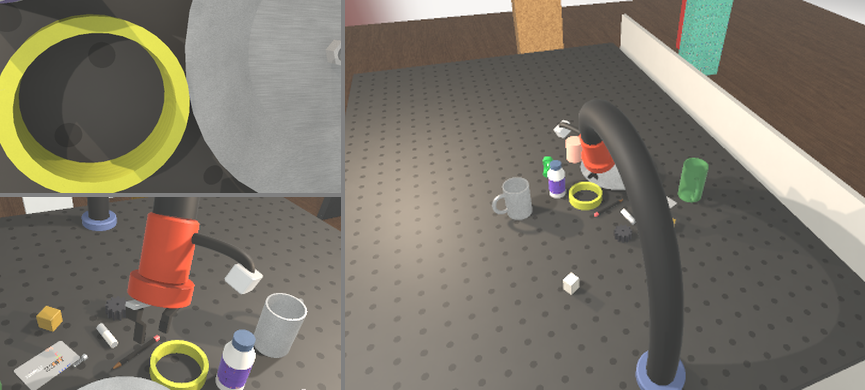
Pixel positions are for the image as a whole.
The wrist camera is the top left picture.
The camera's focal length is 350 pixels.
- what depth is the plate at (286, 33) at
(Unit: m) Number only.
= 0.218
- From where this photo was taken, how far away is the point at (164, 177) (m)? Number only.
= 0.224
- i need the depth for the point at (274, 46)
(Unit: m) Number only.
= 0.218
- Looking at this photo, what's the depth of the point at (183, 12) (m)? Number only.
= 0.201
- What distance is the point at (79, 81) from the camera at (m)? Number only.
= 0.195
